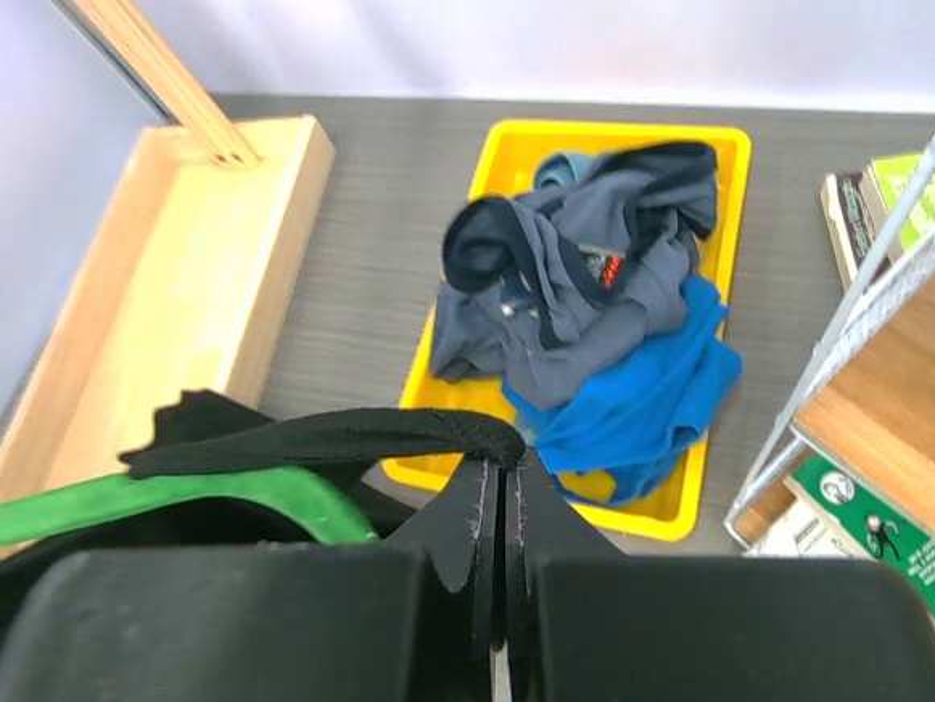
- Trimming the picture strip by strip from its top, does the book at (885, 177) survive longer than the strap at (356, 435)?
- no
- If the book at (885, 177) slid steadily rightward across the picture while the strap at (356, 435) stayed put, would their side-to-side gap shrink at first?
- no
